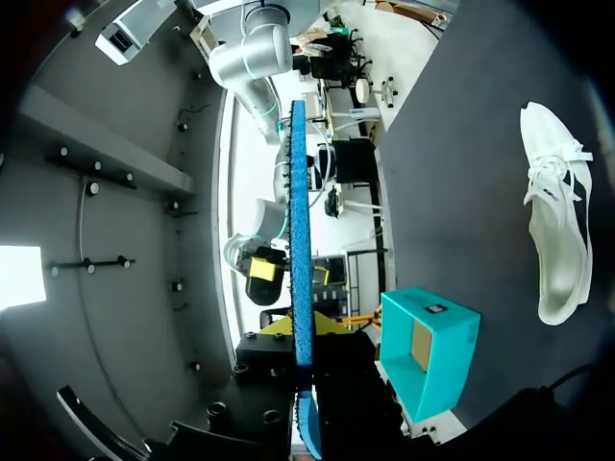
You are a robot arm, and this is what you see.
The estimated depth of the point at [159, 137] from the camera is 225 cm.
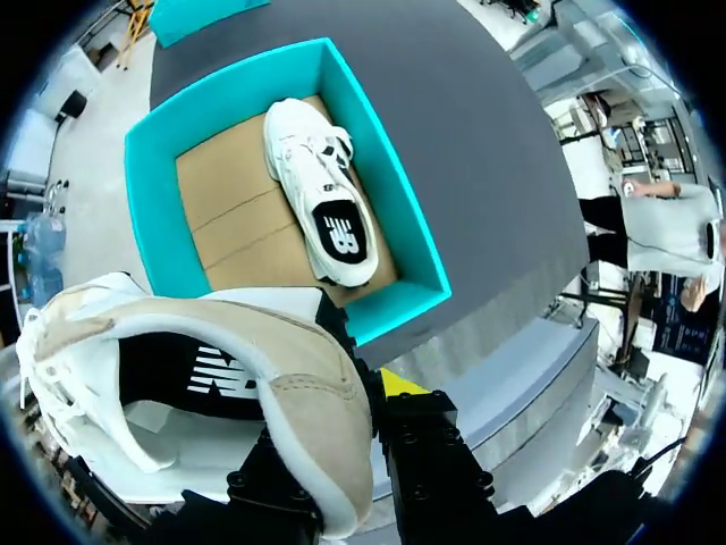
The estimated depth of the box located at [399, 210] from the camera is 27 cm.
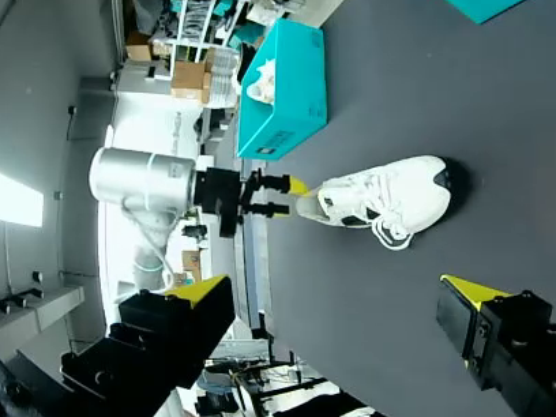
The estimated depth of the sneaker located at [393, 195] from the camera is 36 cm.
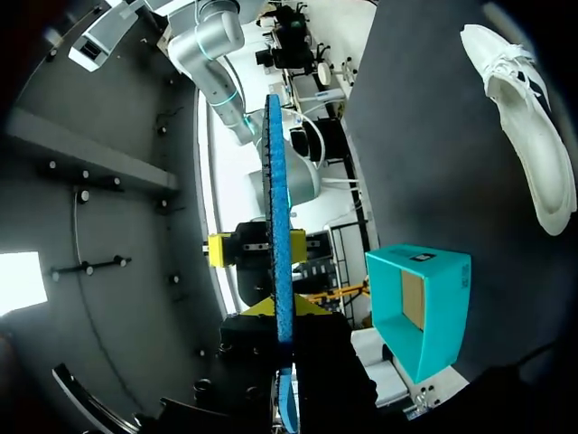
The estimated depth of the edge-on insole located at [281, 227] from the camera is 7 cm.
